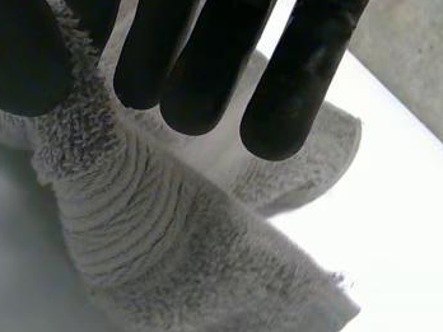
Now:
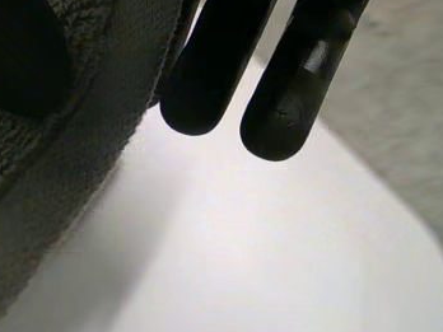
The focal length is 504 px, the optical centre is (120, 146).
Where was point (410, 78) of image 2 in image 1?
out of view
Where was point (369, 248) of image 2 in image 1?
out of view
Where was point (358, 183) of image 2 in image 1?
out of view
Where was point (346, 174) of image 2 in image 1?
out of view
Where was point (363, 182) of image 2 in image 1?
out of view
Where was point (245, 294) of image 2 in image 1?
out of view
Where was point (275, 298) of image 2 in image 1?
out of view
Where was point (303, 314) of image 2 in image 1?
out of view
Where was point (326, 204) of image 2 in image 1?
out of view
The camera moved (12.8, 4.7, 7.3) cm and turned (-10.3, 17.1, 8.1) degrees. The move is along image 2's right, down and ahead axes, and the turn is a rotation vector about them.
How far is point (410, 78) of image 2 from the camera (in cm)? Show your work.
Match in image 1: out of view, so can't triangulate
Estimated depth ≈ 51.9 cm
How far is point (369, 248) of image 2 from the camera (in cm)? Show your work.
Match in image 1: out of view, so can't triangulate
Estimated depth ≈ 42.5 cm
